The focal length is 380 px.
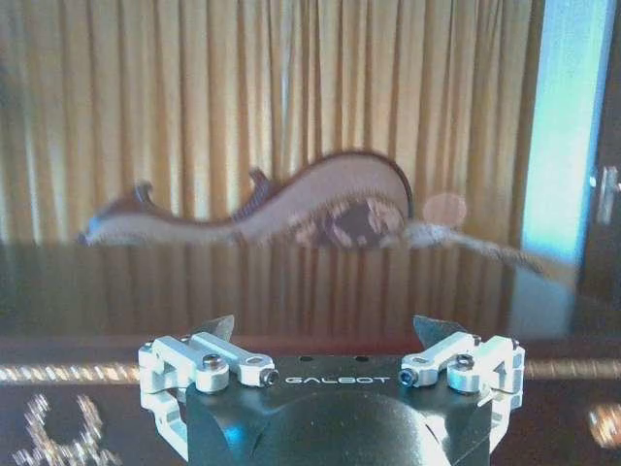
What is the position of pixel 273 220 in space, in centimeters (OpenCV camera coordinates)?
(-16.3, -7.2, 188.9)

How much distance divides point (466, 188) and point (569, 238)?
2.720 ft

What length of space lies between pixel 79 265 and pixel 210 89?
2.001 m

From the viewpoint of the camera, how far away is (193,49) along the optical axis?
2.284 metres

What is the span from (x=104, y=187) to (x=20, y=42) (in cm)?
94.0

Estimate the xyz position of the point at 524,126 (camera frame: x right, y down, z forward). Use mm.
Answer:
(1441, -718, 2484)

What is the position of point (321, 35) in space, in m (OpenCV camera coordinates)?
(0.097, -1.242, 2.342)

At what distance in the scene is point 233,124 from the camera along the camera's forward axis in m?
2.369

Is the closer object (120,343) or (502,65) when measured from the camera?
(120,343)

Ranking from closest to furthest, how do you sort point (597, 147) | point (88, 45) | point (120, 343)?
point (120, 343) < point (597, 147) < point (88, 45)

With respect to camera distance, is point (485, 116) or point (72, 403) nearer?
point (72, 403)

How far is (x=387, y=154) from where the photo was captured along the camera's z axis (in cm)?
246.6

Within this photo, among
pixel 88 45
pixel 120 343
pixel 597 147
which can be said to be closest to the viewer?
pixel 120 343

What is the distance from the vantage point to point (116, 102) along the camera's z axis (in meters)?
2.301

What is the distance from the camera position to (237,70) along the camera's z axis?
2320 mm

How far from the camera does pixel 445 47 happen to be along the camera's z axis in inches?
94.48

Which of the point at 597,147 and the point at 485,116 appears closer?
the point at 597,147

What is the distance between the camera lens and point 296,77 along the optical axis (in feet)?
7.686

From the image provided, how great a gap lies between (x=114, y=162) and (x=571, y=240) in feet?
8.404

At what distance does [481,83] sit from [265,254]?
2.385m

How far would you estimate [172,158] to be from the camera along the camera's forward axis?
2375 millimetres

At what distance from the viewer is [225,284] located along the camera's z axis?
50.7 centimetres

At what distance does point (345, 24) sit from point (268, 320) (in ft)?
7.939
